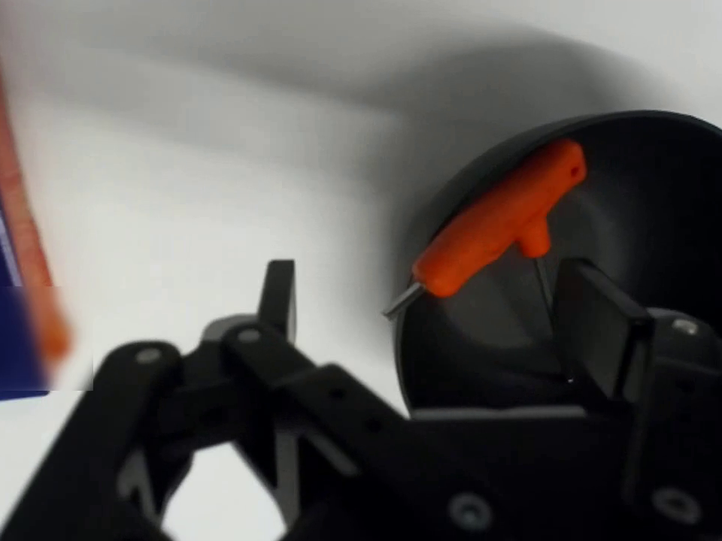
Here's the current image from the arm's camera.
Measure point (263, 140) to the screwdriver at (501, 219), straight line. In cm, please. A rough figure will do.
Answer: 11 cm
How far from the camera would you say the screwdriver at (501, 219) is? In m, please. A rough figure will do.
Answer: 0.24 m
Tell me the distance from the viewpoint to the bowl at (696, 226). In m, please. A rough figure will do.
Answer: 0.28 m
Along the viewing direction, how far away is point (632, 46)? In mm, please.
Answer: 281 mm
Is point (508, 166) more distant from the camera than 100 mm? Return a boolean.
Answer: true
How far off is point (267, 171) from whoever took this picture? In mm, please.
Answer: 259 mm
